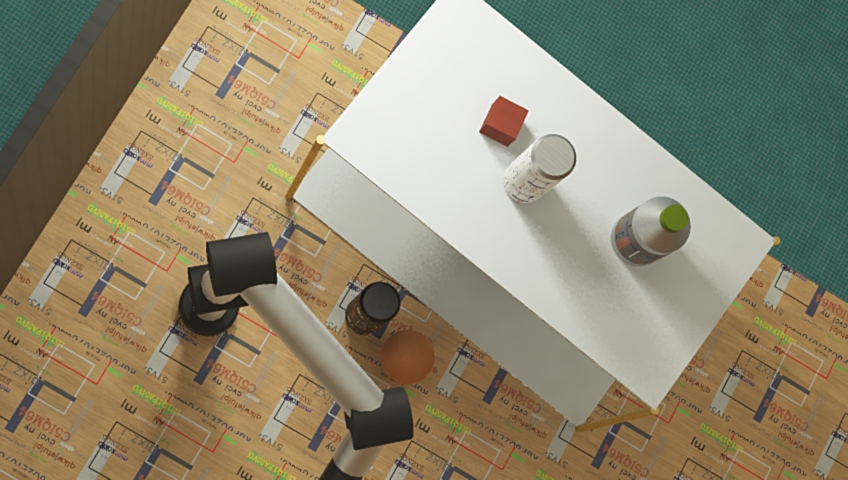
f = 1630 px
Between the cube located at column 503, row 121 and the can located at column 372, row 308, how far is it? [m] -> 0.32
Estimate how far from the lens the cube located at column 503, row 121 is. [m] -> 1.92
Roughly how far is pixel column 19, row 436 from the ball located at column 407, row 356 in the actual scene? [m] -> 0.51
